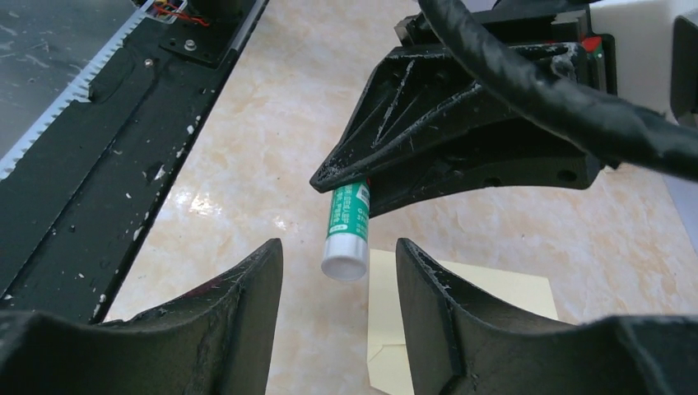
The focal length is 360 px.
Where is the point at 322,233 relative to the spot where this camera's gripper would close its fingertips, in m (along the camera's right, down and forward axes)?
(-0.023, 0.013, 0.212)

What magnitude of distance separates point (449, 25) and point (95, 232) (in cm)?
32.8

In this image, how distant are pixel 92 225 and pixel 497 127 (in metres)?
0.322

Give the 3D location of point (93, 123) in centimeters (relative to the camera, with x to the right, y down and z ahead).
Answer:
(-25.0, -7.4, 34.3)

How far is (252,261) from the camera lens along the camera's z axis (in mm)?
117

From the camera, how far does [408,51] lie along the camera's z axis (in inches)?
7.03

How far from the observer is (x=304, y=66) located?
0.483 m

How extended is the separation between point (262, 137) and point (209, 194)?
9.2 centimetres

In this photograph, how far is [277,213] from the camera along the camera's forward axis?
35.8cm

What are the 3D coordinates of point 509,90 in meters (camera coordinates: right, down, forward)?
(0.032, -0.022, 0.070)

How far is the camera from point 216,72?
0.431 meters

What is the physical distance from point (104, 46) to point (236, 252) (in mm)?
288

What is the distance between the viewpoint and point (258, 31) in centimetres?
49.2

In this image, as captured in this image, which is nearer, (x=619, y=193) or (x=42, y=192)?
(x=42, y=192)

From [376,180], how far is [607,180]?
0.532 meters

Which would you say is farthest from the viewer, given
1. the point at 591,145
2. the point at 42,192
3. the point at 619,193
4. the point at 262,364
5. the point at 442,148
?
the point at 619,193

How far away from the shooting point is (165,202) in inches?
13.02

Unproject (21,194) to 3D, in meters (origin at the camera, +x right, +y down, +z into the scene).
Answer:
(-0.273, -0.004, 0.293)

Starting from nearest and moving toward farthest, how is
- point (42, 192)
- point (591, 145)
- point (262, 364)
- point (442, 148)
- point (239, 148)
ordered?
point (591, 145) → point (262, 364) → point (442, 148) → point (42, 192) → point (239, 148)

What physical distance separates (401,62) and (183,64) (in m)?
0.338

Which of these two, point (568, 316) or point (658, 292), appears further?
point (658, 292)

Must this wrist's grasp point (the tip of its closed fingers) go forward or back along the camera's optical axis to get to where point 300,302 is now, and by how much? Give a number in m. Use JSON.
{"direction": "forward", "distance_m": 0.170}

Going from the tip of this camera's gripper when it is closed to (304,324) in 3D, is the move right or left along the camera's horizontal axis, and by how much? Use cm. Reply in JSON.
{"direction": "left", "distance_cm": 3.5}

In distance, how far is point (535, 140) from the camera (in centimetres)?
15.7

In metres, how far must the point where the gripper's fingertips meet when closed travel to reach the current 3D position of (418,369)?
0.061

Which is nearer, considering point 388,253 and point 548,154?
point 548,154

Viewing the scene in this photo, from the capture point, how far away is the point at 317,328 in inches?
12.28
